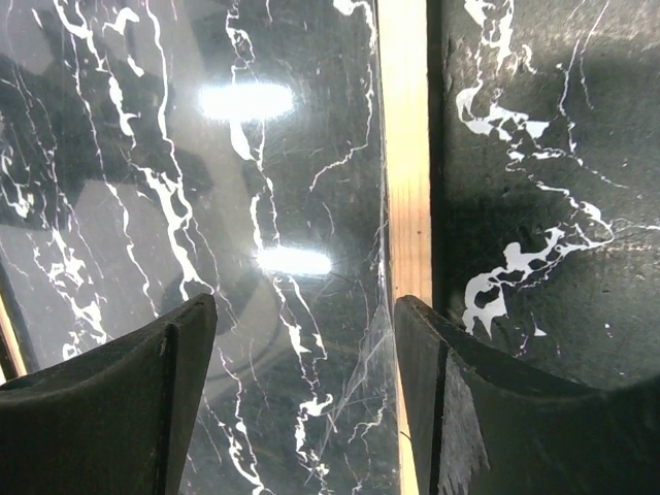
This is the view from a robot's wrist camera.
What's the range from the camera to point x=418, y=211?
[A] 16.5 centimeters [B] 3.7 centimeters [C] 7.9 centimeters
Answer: [A]
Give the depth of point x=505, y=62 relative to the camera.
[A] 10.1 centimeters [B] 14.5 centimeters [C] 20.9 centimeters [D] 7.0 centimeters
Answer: [B]
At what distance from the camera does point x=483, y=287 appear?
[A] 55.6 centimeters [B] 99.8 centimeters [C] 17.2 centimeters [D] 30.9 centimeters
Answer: [C]
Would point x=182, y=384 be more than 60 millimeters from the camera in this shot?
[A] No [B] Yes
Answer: [B]
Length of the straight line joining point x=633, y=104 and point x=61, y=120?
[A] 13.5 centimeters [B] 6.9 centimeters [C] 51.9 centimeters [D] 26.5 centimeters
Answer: [D]
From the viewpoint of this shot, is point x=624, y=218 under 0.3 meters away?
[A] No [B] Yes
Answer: [B]
